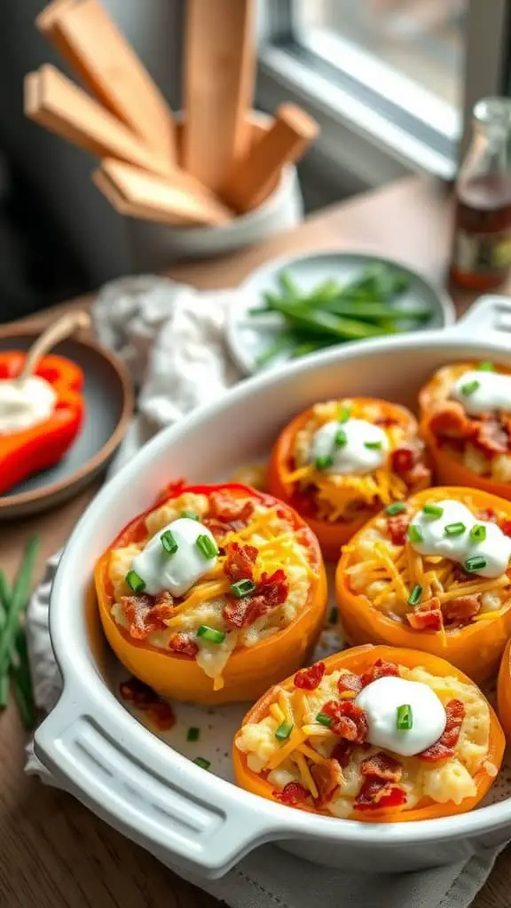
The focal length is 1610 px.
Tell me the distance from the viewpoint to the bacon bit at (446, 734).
0.596 meters

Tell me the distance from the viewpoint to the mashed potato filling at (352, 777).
0.591 meters

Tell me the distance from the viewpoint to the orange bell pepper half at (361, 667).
0.625 meters

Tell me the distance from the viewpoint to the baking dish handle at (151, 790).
0.573 meters

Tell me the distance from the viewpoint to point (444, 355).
0.747 meters

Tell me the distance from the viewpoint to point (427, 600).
0.640 meters

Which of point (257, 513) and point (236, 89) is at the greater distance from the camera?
Point (236, 89)

